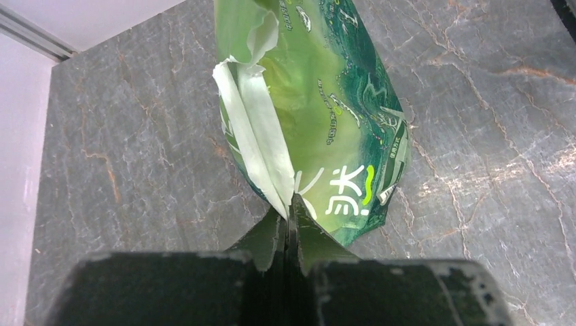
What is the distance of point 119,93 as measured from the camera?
453 mm

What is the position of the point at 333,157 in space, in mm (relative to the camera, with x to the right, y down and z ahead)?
(21, -3, 150)

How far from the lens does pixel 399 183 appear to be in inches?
11.07

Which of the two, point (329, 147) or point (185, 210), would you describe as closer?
point (329, 147)

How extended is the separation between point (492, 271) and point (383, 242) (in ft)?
0.290

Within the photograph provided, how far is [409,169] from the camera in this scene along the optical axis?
28.2 cm

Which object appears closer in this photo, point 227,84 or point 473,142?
point 227,84

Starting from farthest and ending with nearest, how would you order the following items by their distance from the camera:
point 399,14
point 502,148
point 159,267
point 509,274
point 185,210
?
point 185,210 → point 399,14 → point 502,148 → point 509,274 → point 159,267

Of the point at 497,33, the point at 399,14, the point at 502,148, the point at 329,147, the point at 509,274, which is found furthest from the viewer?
the point at 399,14

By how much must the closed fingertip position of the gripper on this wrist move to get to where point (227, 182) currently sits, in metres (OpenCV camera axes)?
(-0.075, 0.003, 0.198)

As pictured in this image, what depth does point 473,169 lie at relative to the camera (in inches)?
10.38

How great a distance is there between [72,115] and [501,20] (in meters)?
0.605

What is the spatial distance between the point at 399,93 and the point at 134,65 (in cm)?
39.9

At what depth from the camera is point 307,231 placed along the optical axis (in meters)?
0.094

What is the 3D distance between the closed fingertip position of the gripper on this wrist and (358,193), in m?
0.040

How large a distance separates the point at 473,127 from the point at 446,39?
100 mm

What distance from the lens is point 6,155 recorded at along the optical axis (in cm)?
44.8

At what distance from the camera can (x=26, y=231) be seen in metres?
0.441

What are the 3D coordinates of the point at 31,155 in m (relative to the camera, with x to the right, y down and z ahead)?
(-0.429, -0.014, 0.477)

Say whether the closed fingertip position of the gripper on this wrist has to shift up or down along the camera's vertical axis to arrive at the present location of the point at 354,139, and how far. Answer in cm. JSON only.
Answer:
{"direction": "up", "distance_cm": 3.1}

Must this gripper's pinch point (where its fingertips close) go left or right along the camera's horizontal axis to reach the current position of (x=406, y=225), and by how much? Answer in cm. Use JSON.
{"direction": "right", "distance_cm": 10.7}

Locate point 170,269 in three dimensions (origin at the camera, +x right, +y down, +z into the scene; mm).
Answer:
(-14, 12, 33)

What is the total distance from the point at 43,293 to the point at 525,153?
598 millimetres

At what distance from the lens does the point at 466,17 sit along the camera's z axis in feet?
0.983

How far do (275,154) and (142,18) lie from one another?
0.544 metres

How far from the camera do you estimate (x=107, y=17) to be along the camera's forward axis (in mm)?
519

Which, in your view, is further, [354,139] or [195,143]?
[195,143]
